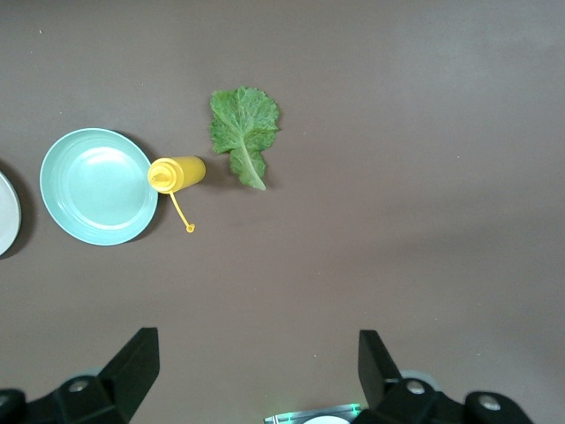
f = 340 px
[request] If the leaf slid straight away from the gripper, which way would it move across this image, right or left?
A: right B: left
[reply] B
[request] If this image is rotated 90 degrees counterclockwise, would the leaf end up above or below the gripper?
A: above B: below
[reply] B
